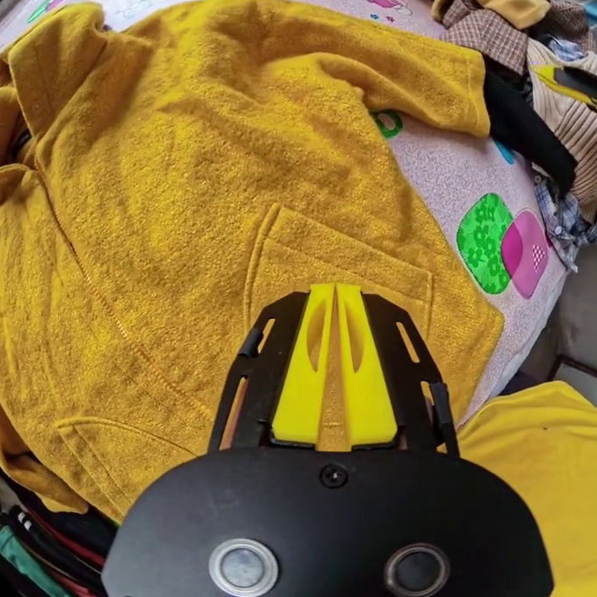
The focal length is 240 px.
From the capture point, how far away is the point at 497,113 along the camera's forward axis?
21.9cm

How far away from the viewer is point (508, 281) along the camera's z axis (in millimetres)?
280

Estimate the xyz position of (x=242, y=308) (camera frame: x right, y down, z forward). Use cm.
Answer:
(-5.0, 0.8, 21.8)

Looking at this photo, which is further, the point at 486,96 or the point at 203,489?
the point at 486,96

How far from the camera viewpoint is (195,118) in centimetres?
18.3

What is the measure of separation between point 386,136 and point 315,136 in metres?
0.11

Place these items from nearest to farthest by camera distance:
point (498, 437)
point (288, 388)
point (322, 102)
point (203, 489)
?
point (203, 489) < point (288, 388) < point (322, 102) < point (498, 437)

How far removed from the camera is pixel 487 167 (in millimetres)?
262

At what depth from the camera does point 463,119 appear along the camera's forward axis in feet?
0.71

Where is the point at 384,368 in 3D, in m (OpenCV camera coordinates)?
(0.029, 0.024, 0.078)

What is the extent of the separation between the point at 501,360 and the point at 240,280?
15.52 inches

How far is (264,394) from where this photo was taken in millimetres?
74

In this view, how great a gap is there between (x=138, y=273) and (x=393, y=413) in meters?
0.23

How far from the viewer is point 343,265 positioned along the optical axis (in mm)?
225

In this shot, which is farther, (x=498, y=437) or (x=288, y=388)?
(x=498, y=437)

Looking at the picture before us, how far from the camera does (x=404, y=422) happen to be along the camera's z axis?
6.2 cm

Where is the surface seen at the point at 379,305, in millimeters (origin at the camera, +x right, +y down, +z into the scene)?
(36, 3, 105)

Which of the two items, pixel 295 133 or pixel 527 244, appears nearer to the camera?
pixel 295 133

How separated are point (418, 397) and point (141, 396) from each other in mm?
255

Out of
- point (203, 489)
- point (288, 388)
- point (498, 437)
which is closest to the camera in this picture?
point (203, 489)

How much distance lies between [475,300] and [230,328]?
0.827ft

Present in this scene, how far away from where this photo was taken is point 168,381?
0.21 m

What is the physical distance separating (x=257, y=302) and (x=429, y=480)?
192 millimetres
